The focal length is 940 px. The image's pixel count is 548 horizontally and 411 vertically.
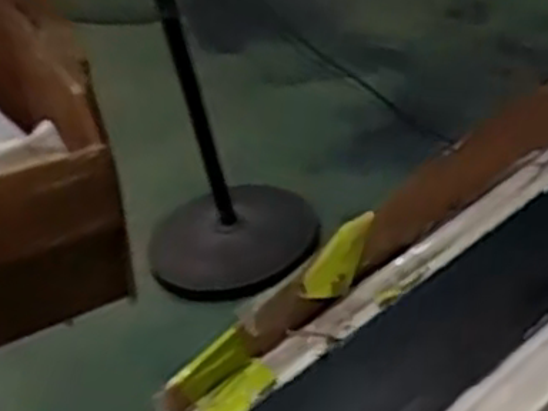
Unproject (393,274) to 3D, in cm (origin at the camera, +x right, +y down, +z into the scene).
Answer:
(11.6, 6.7, 90.3)

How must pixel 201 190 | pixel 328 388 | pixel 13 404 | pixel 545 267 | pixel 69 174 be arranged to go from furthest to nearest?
pixel 201 190
pixel 13 404
pixel 69 174
pixel 545 267
pixel 328 388

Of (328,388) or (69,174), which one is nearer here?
(328,388)

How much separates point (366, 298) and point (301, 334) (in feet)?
0.237

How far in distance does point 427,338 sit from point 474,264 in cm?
10.4

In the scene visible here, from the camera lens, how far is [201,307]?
2.151 metres

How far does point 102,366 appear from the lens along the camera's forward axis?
1.957 metres

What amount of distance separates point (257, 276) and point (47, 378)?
0.526 m

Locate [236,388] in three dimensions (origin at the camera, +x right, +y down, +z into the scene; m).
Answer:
(-0.031, 0.159, 0.820)

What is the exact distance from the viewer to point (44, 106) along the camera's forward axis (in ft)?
4.893

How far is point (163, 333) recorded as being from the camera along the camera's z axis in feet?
6.771

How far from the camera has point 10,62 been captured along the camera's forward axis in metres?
1.424

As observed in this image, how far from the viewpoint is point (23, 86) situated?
57.33 inches

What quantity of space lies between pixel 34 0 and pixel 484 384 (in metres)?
0.882

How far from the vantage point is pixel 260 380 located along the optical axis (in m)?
0.823

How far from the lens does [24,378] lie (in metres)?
1.868

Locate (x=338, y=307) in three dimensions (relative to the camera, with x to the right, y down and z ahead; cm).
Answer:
(6.2, 9.6, 88.4)

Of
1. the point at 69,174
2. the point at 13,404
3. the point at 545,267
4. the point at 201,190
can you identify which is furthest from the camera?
the point at 201,190

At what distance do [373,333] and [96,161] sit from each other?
1.946 feet

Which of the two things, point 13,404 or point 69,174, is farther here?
point 13,404

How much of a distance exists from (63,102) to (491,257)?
0.809 meters

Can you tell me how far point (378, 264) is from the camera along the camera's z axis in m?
0.940
